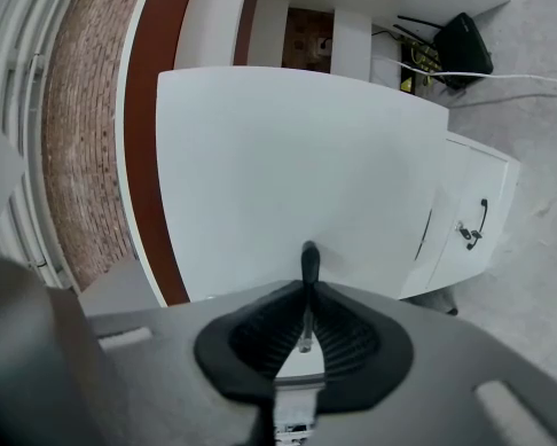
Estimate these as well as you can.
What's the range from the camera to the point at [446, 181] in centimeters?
Its depth is about 18.9 cm.
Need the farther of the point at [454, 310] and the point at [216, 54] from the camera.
The point at [454, 310] is more distant.
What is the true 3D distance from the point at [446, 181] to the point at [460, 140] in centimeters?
roughly 7.2 cm
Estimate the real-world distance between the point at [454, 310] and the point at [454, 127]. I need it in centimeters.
~63.5 cm
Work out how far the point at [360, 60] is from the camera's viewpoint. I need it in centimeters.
Around 41.3 cm.
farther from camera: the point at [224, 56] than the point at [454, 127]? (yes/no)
no
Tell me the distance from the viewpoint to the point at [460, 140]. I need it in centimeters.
15.8 cm.
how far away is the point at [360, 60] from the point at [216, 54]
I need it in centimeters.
They're about 59.7 cm apart.
